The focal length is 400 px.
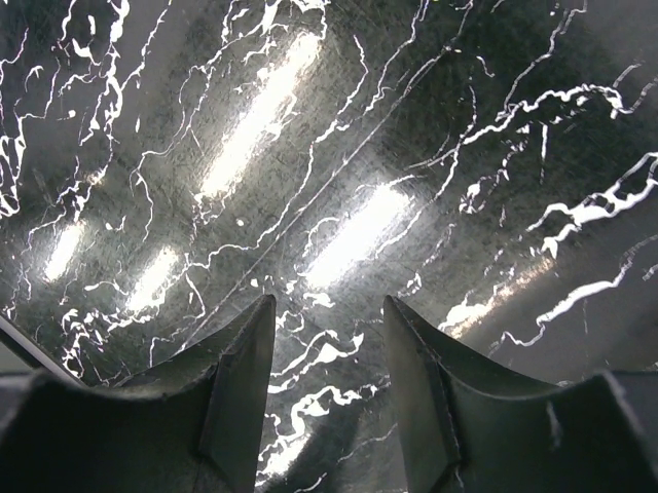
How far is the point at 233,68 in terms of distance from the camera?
0.26m

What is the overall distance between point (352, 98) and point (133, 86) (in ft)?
0.52

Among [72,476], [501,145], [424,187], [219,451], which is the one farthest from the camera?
[424,187]

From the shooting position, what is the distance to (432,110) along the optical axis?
23.1 cm

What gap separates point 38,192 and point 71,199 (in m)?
0.04

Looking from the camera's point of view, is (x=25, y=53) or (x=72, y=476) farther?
(x=25, y=53)

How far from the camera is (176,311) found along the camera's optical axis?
34.9cm

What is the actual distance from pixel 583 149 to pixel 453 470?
0.21 metres

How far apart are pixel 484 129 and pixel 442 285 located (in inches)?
3.99

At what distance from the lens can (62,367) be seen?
0.43 m

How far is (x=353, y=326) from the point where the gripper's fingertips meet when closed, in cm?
15.8

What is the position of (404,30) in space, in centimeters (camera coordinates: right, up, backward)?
(3.9, 12.1, -22.0)

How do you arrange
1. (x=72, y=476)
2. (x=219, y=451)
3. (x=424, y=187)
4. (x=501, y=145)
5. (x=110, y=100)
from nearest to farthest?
(x=72, y=476)
(x=219, y=451)
(x=501, y=145)
(x=424, y=187)
(x=110, y=100)

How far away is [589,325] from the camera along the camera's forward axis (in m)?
0.25

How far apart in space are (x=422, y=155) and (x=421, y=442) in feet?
0.60

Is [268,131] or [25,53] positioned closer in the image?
[268,131]

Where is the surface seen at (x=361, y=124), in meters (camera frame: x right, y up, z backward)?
(0.017, 0.077, -0.245)

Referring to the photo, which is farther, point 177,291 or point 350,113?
point 177,291

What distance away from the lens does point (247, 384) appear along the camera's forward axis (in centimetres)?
10.1

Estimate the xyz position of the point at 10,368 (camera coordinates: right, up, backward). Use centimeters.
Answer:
(-36.3, -13.2, -44.8)

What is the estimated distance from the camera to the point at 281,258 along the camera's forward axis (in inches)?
11.74

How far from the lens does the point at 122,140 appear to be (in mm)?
300

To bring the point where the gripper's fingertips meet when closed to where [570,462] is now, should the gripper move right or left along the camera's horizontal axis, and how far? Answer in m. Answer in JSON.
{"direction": "right", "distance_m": 0.026}

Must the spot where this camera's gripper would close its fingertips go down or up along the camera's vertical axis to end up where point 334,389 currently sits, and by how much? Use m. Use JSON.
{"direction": "down", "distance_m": 0.095}

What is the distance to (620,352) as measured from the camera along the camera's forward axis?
0.824ft

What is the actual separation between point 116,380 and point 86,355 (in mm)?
40

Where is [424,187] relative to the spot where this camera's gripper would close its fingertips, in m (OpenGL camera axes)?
(0.058, 0.059, -0.100)
